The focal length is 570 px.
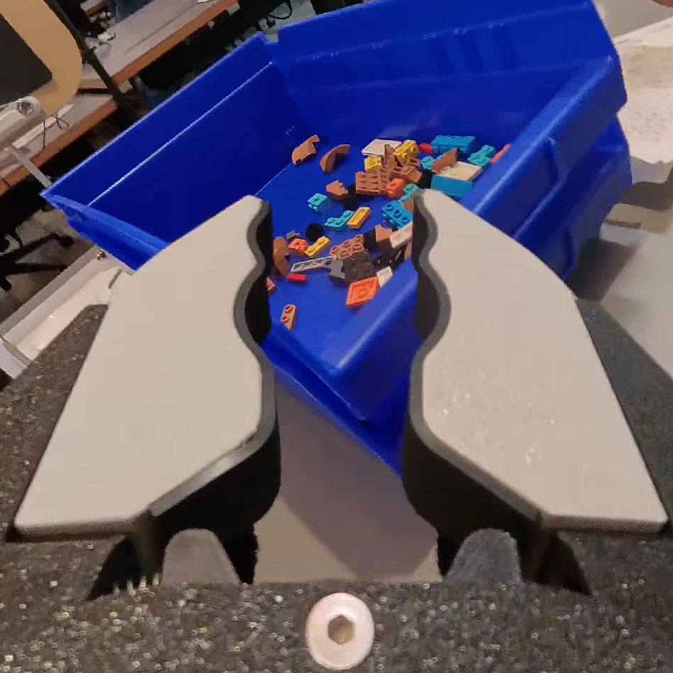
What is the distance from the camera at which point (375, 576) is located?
0.259 meters

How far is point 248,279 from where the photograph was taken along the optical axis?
3.90 inches

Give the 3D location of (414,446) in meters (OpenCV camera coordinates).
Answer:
(0.010, 0.013, 0.076)

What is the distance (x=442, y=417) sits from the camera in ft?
0.252

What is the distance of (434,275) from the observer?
9.9 cm

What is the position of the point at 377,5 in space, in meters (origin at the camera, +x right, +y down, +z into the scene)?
(0.025, -0.202, 0.316)

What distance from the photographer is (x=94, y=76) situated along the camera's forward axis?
1.632 metres

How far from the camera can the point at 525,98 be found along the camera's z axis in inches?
11.40

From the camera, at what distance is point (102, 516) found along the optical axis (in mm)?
67

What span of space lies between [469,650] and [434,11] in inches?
12.52

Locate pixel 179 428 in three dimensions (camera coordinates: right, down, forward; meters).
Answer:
(-0.020, 0.011, 0.076)

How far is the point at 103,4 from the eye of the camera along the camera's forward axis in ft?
11.644

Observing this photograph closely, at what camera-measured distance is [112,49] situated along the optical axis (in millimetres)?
1778
